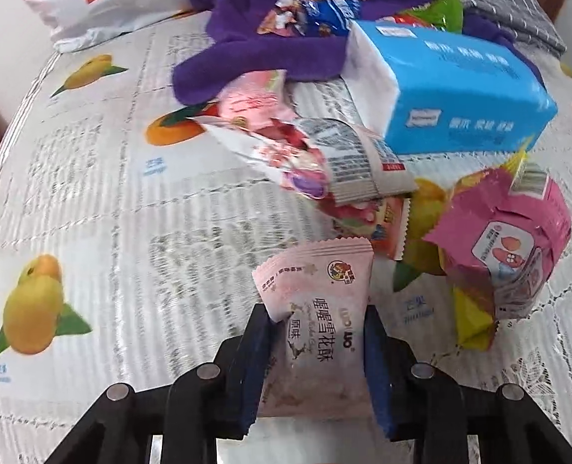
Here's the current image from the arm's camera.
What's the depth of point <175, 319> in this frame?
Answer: 13.6 centimeters.
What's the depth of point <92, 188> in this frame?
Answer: 17.2 centimeters.
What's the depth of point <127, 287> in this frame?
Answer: 14.3 centimeters.
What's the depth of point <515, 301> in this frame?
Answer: 9.4 centimeters.
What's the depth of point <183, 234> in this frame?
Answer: 15.7 centimeters.
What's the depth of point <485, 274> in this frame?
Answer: 8.4 centimeters.
